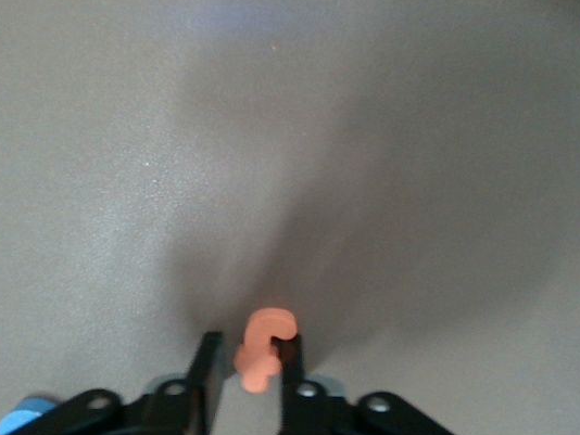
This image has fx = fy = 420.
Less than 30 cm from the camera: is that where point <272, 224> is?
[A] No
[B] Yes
B

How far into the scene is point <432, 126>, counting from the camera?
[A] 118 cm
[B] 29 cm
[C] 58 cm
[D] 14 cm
D

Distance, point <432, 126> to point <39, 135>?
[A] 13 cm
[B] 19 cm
A

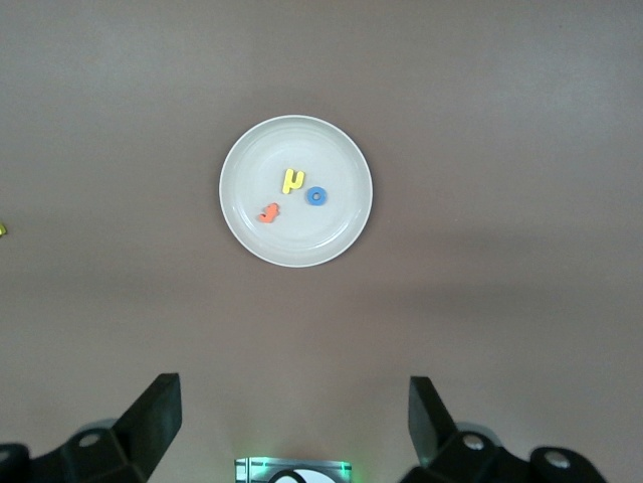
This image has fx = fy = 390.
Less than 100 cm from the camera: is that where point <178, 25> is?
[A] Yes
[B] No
A

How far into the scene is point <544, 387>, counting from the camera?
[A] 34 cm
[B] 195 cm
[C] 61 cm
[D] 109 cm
C

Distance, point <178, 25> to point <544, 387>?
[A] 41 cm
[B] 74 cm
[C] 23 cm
B

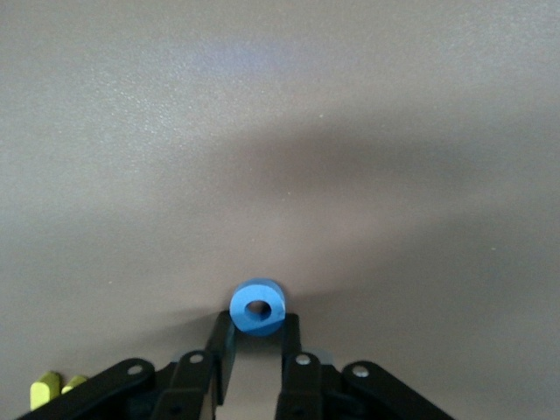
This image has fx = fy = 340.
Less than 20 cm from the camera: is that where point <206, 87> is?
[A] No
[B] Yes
B

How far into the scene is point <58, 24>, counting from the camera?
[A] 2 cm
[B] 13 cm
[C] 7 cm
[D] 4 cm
B

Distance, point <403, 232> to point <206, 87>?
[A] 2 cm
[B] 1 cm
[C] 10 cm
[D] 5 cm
C

